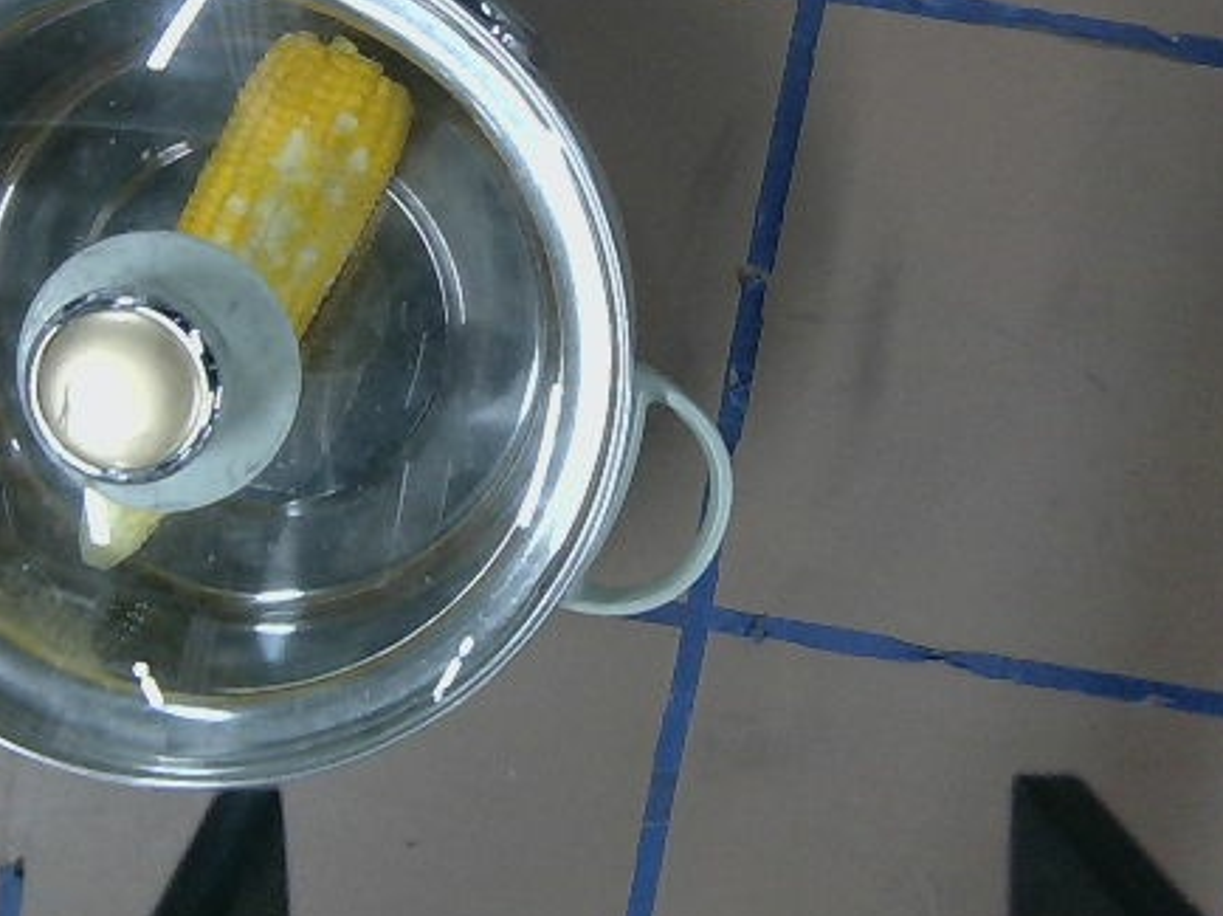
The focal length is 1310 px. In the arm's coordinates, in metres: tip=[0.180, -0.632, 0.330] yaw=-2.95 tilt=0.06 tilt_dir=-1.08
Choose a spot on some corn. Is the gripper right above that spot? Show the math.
Corn: at (308, 147)
Going straight down, the gripper lands at: (604, 520)
Gap right in the picture ≈ -0.085 m
Gap up in the picture ≈ 0.106 m
Picture right, in the arm's axes = (cos(yaw), sin(yaw)) = (cos(-2.95), sin(-2.95)) = (-0.982, -0.190)
Picture up, in the arm's axes = (-sin(yaw), cos(yaw)) = (0.190, -0.982)
Move = gap right × picture right + gap up × picture up = -0.085 × (-0.982, -0.190) + 0.106 × (0.190, -0.982) = (0.104, -0.088) m
New position = tip + move = (0.180, -0.632) + (0.104, -0.088) = (0.284, -0.720) m
Distance to move = √(0.104² + (-0.088)²) = 0.136 m
Lined up (within 0.02 m)? 0.136 ≥ 0.02, so no
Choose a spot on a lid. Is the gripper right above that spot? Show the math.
Lid: at (235, 536)
Going straight down, the gripper lands at: (604, 520)
Gap right in the picture ≈ -0.124 m
Gap up in the picture ≈ -0.019 m
Picture right, in the arm's axes = (cos(yaw), sin(yaw)) = (cos(-2.95), sin(-2.95)) = (-0.982, -0.190)
Picture up, in the arm's axes = (-sin(yaw), cos(yaw)) = (0.190, -0.982)
Move = gap right × picture right + gap up × picture up = -0.124 × (-0.982, -0.190) + (-0.019) × (0.190, -0.982) = (0.118, 0.042) m
New position = tip + move = (0.180, -0.632) + (0.118, 0.042) = (0.298, -0.590) m
Distance to move = √(0.118² + 0.042²) = 0.125 m
Lined up (within 0.02 m)? 0.125 ≥ 0.02, so no
